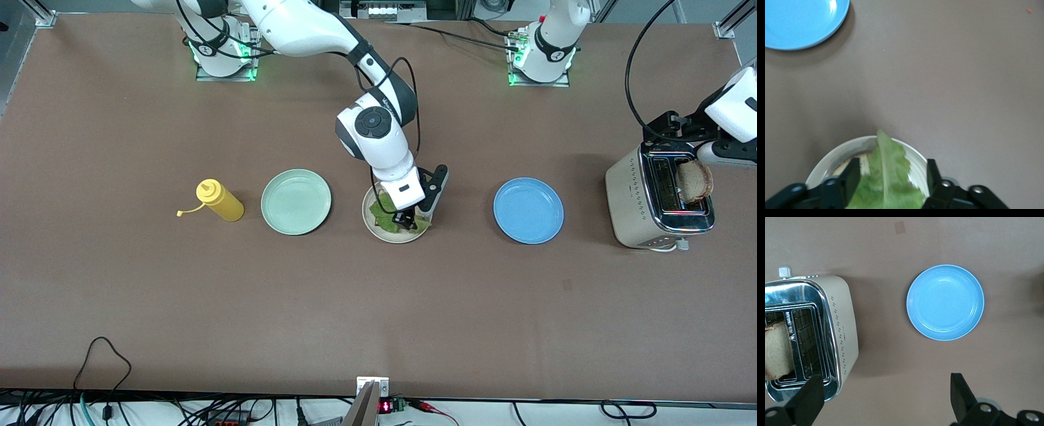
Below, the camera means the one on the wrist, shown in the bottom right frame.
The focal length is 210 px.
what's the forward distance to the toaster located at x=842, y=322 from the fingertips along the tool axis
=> 29.2 centimetres
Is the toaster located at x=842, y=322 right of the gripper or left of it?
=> Left
